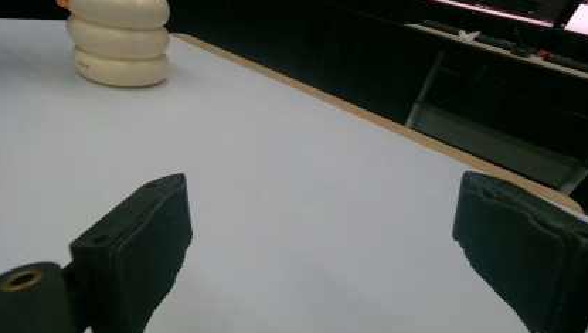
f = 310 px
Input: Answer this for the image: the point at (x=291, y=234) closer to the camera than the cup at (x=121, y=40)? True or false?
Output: True.
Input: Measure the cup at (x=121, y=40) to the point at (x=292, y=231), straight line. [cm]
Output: Just about 27.5 cm.
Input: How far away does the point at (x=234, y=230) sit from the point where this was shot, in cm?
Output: Maybe 20.9 cm.
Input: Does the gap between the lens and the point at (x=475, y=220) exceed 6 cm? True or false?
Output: True.
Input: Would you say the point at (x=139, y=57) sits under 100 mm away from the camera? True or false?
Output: False.
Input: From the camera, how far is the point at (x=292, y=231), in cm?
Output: Approximately 22.0 cm.
